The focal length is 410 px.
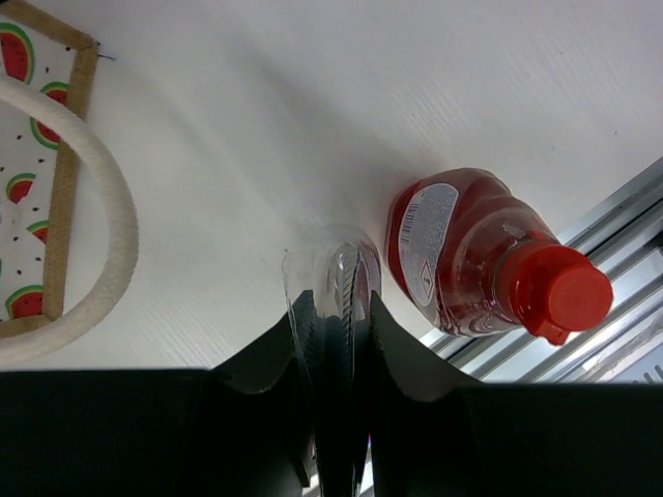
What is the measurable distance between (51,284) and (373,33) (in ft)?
1.008

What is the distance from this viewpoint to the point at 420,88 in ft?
0.993

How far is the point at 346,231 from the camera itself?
31.5 centimetres

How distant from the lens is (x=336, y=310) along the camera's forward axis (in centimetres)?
10.6

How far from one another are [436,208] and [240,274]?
0.170 m

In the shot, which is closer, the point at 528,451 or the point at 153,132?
the point at 528,451

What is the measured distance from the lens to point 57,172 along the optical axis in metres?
0.289

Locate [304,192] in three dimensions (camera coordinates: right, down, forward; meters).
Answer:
(-0.025, -0.044, 0.311)

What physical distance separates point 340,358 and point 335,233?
0.719 ft

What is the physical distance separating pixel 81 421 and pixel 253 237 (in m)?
0.287

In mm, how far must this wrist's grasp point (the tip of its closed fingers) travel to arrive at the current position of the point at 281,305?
182

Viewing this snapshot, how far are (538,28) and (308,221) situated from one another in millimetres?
225

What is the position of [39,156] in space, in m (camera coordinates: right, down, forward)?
(-0.208, -0.065, 0.281)

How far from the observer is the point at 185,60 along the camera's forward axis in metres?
0.294

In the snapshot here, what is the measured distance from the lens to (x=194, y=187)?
308 mm

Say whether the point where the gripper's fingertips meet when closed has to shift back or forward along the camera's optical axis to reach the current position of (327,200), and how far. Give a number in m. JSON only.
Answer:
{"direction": "forward", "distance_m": 0.163}

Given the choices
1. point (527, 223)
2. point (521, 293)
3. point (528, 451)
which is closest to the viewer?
point (528, 451)

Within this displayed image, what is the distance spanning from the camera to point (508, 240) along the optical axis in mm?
147

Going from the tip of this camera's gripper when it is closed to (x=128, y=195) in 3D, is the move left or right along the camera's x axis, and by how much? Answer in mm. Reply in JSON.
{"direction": "left", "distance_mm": 80}

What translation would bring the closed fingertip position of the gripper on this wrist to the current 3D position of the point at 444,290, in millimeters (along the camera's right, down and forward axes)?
(48, -1, 33)

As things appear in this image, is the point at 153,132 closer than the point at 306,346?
No

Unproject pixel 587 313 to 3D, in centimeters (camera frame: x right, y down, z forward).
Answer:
(7.5, 1.9, 11.9)

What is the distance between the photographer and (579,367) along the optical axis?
33.9 cm

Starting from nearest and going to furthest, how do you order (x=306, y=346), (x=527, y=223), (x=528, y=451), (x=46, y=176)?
(x=528, y=451) < (x=306, y=346) < (x=527, y=223) < (x=46, y=176)

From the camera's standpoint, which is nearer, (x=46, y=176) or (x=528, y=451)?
(x=528, y=451)

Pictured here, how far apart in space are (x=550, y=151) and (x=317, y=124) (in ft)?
0.598

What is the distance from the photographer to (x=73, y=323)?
0.486ft
